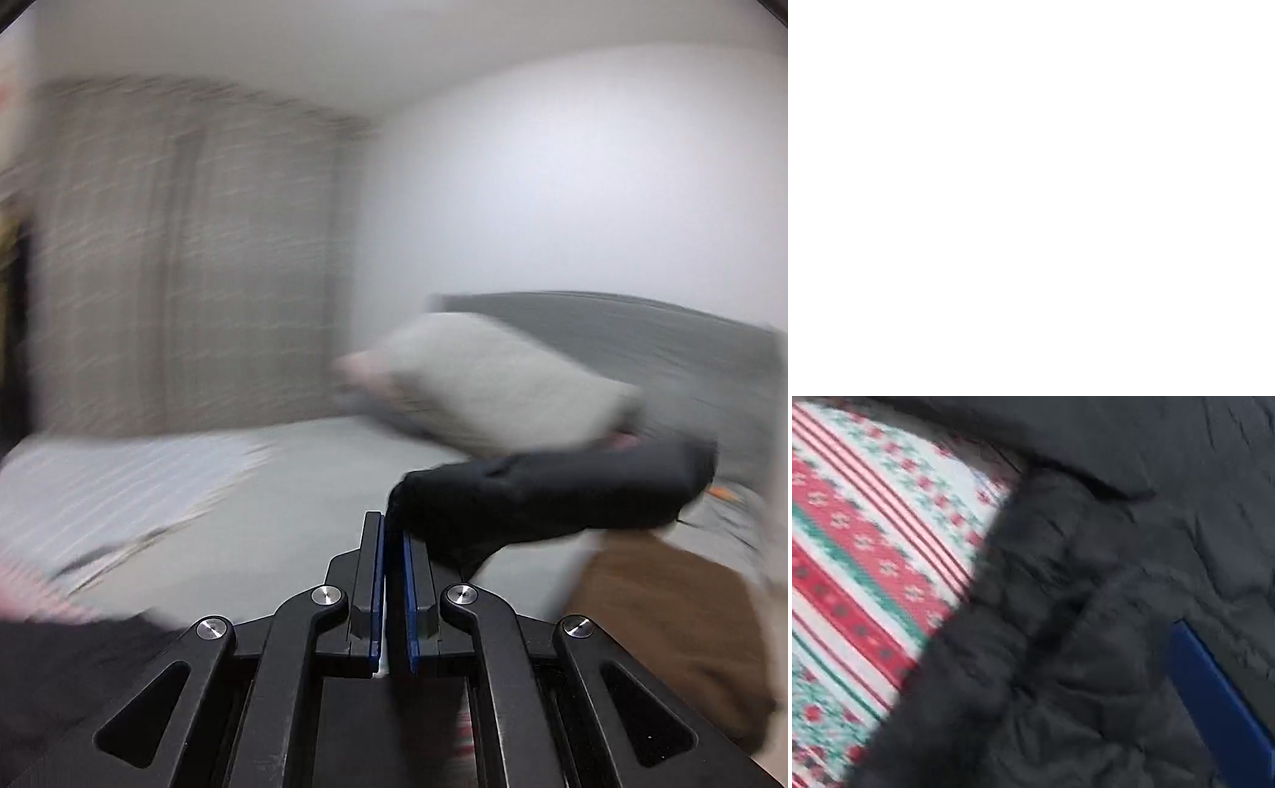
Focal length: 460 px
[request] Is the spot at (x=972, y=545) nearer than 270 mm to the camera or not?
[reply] Yes.
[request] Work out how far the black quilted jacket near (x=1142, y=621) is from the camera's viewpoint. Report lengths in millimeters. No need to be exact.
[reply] 191 mm.
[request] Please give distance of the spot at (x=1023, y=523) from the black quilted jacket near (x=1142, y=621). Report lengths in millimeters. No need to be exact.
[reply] 66 mm.
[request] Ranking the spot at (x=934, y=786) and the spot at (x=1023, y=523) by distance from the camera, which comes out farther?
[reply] The spot at (x=1023, y=523).
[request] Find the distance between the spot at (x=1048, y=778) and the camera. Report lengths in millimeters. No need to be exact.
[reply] 174 mm.
